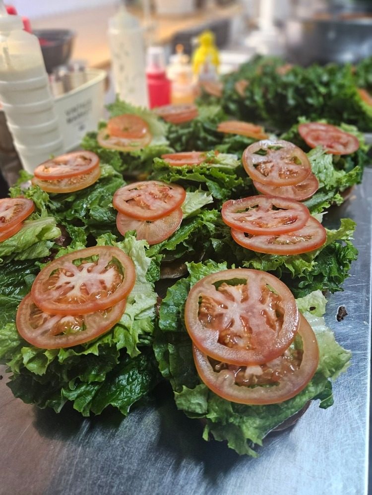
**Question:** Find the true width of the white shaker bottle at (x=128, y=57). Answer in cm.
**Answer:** approx. 6.6 cm

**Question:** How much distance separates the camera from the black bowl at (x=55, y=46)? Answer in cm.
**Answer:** approx. 116.6 cm

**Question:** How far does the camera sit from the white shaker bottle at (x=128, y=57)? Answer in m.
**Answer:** approx. 1.131 m

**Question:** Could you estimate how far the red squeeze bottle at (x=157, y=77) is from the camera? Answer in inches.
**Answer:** approx. 47.1 in

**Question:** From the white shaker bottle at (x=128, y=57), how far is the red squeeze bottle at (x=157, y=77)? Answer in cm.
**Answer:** approx. 8.8 cm

